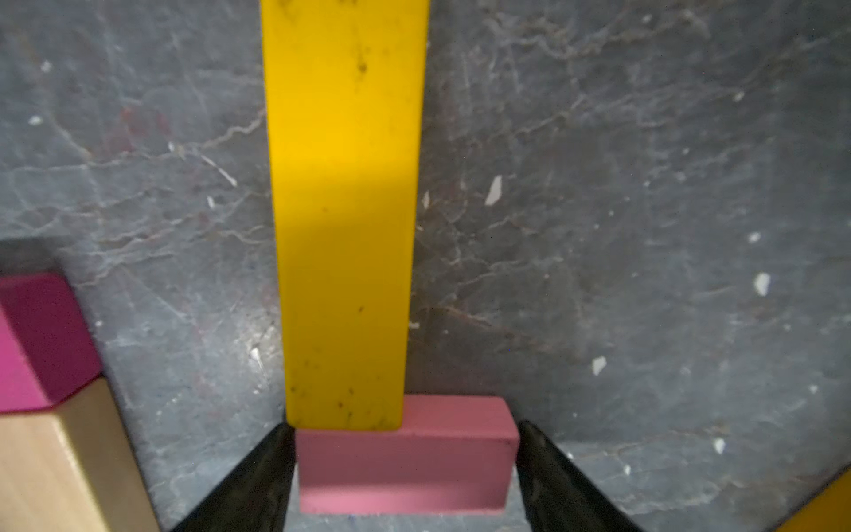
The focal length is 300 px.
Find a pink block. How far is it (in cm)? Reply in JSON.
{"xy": [405, 464], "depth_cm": 8.2}
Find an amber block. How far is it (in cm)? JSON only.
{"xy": [344, 207], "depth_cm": 6.2}
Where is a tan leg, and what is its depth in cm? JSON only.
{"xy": [60, 469], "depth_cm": 7.7}
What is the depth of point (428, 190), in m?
0.075
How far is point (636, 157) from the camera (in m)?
0.075
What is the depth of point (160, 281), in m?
0.079
